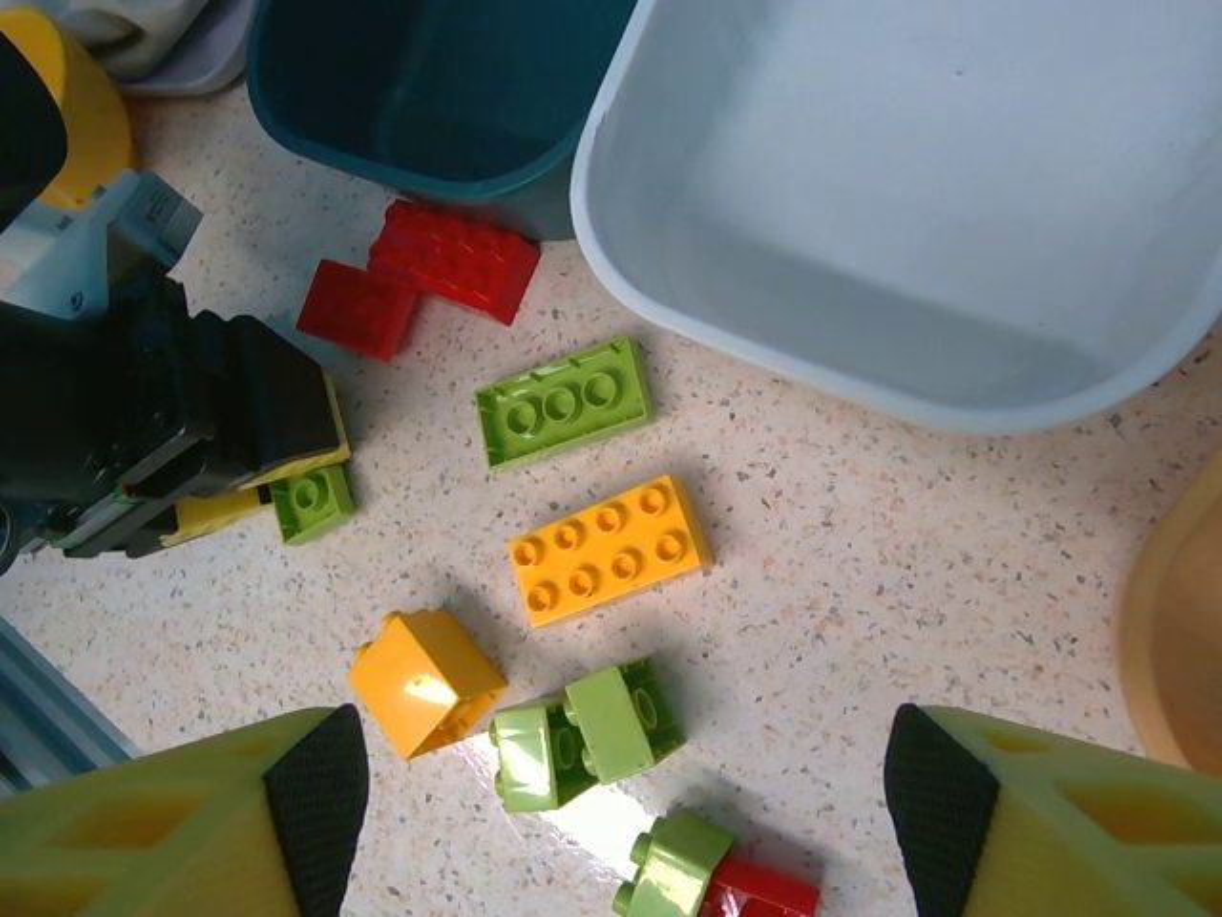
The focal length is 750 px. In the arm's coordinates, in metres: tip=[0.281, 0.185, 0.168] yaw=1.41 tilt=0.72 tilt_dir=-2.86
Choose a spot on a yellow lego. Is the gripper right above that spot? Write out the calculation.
Yellow lego: pixel (634, 539)
Where the gripper would land: (796, 658)
Offset right in the image ≈ -0.047 m
Offset up in the image ≈ 0.039 m
Image right, in the arm's axes = (cos(yaw), sin(yaw)) = (cos(1.41), sin(1.41)) = (0.160, 0.987)
Image up, in the arm's axes = (-sin(yaw), cos(yaw)) = (-0.987, 0.160)
Move = offset right × image right + offset up × image up = -0.047 × (0.160, 0.987) + 0.039 × (-0.987, 0.160) = (-0.046, -0.040) m
New position = tip + move = (0.281, 0.185) + (-0.046, -0.040) = (0.235, 0.145) m
Length of the move = √((-0.046)² + (-0.040)²) = 0.061 m
Lined up (within 0.02 m)? 0.061 ≥ 0.02, so no
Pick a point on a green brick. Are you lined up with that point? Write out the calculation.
Green brick: pixel (579, 400)
Where the gripper would land: (796, 658)
Offset right in the image ≈ -0.071 m
Offset up in the image ≈ 0.091 m
Image right, in the arm's axes = (cos(yaw), sin(yaw)) = (cos(1.41), sin(1.41)) = (0.160, 0.987)
Image up, in the arm's axes = (-sin(yaw), cos(yaw)) = (-0.987, 0.160)
Move = offset right × image right + offset up × image up = -0.071 × (0.160, 0.987) + 0.091 × (-0.987, 0.160) = (-0.101, -0.056) m
New position = tip + move = (0.281, 0.185) + (-0.101, -0.056) = (0.180, 0.129) m
Length of the move = √((-0.101)² + (-0.056)²) = 0.115 m
Lined up (within 0.02 m)? 0.115 ≥ 0.02, so no
